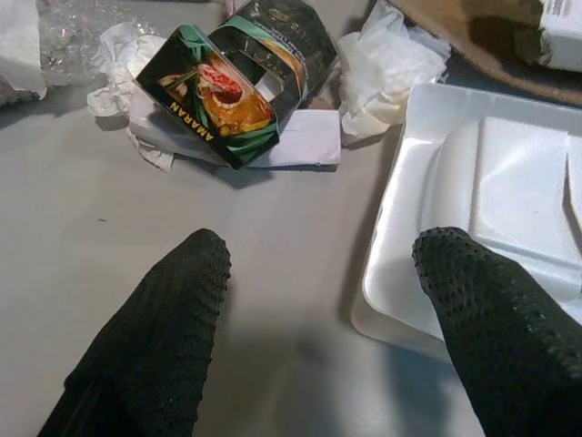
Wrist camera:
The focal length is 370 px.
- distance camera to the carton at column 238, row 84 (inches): 5.7
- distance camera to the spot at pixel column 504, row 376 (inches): 2.6
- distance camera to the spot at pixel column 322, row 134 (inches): 7.0
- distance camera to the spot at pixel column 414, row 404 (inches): 4.9
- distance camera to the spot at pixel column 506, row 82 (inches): 7.9
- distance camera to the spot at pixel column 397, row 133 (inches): 7.6
